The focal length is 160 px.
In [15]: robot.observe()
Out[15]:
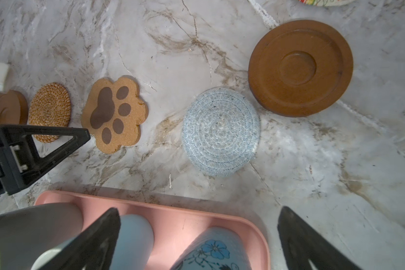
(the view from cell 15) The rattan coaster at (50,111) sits 0.36m from the gripper's fingertips.
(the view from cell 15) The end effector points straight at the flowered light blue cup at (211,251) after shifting 0.01m to the right and 0.06m down.
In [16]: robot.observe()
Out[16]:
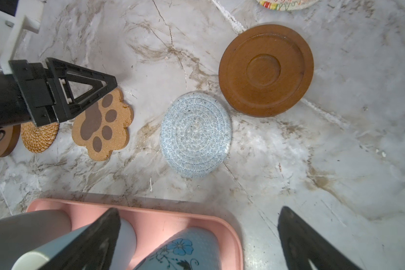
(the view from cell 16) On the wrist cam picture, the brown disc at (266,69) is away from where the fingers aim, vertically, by 0.05m up.
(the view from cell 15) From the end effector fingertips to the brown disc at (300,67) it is 0.19m.
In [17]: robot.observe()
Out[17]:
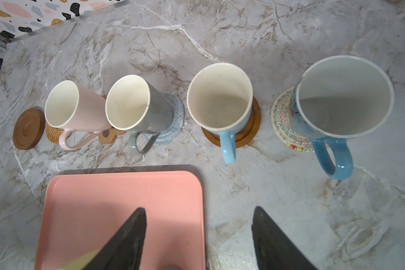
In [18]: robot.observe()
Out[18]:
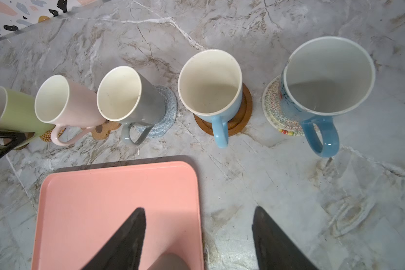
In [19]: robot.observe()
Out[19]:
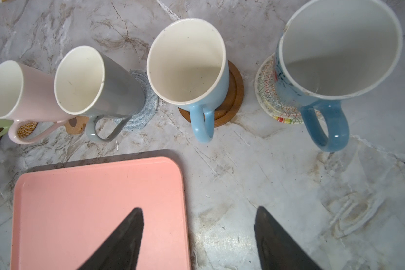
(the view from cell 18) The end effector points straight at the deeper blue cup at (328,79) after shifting 0.18m to the right and 0.04m up.
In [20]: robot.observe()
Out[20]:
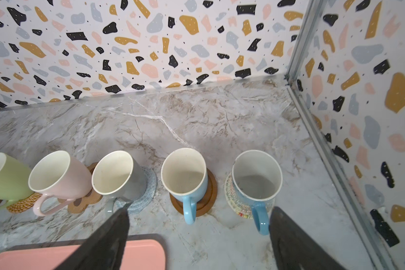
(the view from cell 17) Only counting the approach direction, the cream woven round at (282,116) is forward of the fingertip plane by 0.18m.
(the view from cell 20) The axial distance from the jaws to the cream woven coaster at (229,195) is 0.19m.
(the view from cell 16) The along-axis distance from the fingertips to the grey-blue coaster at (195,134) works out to 0.13m.
